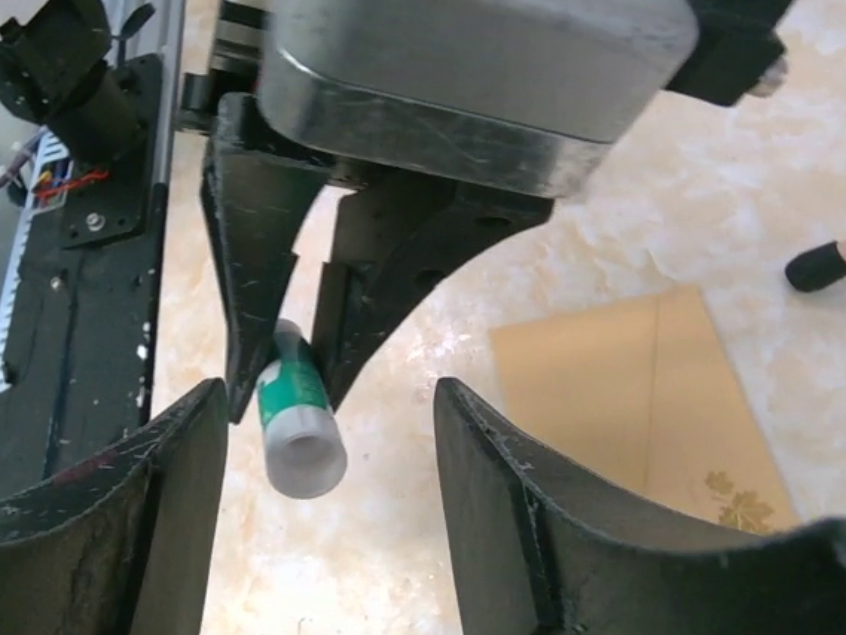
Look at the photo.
Question: How far are the gripper fingertips from the glue stick at (307,457)? Answer in mm. Return JSON.
Answer: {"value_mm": 16}

Question: In the left-right direction, how far is the brown envelope from the fingers? Answer in mm. Return JSON. Count right as positive.
Answer: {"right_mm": 142}

Question: Looking down the gripper's axis, how far ahead of the tips is the brown envelope? Answer in mm. Return JSON.
Answer: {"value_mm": 95}

